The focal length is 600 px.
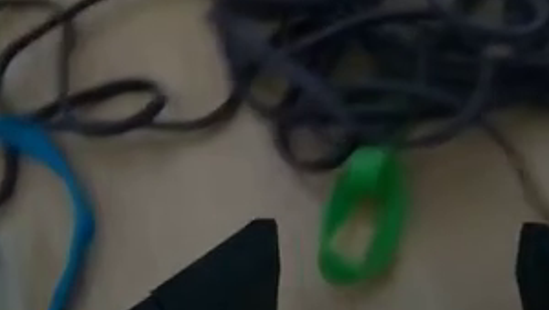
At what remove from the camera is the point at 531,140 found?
0.126m

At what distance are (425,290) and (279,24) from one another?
0.239 ft

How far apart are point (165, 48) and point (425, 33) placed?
0.227 feet

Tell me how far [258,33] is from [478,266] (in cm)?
7.6

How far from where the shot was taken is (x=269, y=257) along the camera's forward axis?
96mm

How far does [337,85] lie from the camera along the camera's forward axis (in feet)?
0.443

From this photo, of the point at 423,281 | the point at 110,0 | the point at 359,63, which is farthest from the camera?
the point at 110,0

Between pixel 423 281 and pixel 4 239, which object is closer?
pixel 423 281

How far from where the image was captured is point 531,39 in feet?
0.401

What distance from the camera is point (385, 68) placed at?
134 millimetres

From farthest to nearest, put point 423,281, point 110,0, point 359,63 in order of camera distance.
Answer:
1. point 110,0
2. point 359,63
3. point 423,281

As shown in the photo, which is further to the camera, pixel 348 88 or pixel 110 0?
pixel 110 0

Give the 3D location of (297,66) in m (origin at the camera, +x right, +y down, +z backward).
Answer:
(0.006, -0.020, -0.137)

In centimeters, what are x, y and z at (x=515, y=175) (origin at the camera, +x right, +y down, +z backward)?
(5.2, 0.4, -12.4)

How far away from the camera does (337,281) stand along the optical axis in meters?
0.122

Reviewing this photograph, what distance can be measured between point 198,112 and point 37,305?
0.185 ft

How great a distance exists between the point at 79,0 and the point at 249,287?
12.1 centimetres

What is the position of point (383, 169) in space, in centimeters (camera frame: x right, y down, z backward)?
(2.3, 0.3, -12.3)

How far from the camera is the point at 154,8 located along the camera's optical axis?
0.167m

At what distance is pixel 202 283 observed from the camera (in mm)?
81

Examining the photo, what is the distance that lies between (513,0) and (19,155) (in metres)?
0.126

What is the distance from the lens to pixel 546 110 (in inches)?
4.99
